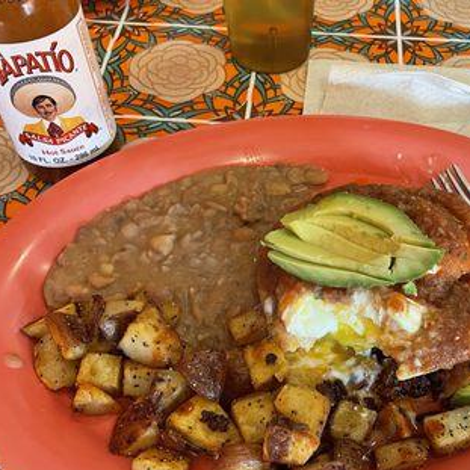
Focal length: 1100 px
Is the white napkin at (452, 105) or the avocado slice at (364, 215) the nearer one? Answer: The avocado slice
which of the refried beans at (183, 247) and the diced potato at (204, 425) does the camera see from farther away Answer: The refried beans
